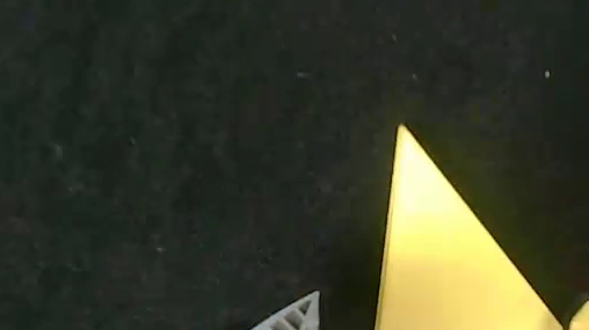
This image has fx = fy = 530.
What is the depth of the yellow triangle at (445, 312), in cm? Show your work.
Actual size ≈ 4.1 cm
Edges: (378, 305), (560, 326)
Size in pixels = √((560 − 378)² + (326 − 305)²) = 183 px
Distance from the camera = focal length × actual size ÷ size in pixels = 530 × 4.1 ÷ 183 = 11.9 cm
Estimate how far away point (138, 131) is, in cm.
10.6
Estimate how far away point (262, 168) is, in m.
0.109
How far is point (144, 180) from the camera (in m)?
0.109
